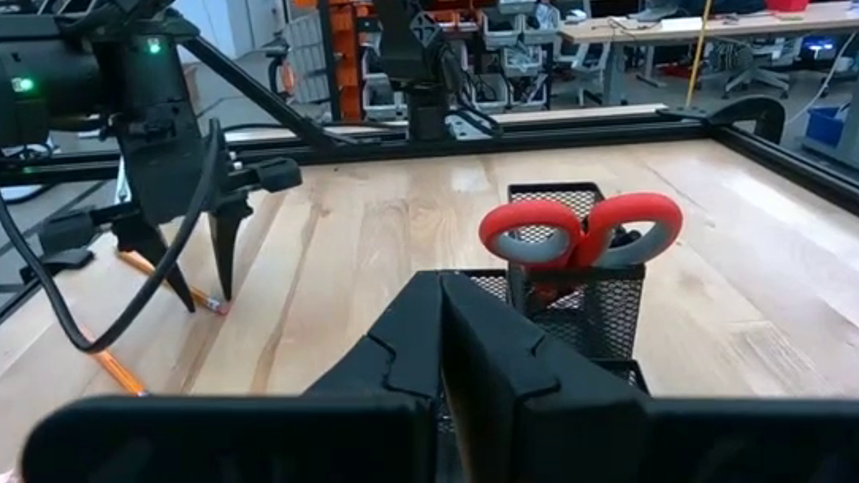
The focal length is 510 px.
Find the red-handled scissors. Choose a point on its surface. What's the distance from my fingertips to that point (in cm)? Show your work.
Where the fingertips would meet: pixel (436, 289), depth ≈ 10.9 cm
Red-handled scissors: pixel (576, 247), depth ≈ 21.3 cm
Forward = object depth - fingertip depth = 21.3 - 10.9 = 10.4 cm
Right of the fingertips ≈ 6.9 cm
Down from the fingertips ≈ 0.0 cm
Straight-line distance = √(forward² + right² + down²) = √(10.4² + 6.9² + 0.0²) = 12.5 cm
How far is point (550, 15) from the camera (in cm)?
210.8
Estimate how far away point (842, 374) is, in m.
0.290
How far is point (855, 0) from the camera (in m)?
2.297
